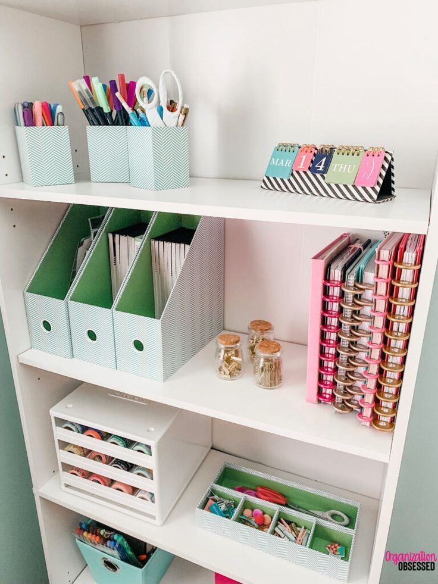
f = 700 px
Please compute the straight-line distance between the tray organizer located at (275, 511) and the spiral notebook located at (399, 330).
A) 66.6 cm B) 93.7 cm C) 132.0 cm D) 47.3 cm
D) 47.3 cm
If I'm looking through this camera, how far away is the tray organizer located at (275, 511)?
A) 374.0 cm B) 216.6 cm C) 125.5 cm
C) 125.5 cm
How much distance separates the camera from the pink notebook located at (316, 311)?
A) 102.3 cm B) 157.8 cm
A) 102.3 cm
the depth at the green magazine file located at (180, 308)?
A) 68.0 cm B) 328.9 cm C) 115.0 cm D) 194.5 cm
C) 115.0 cm
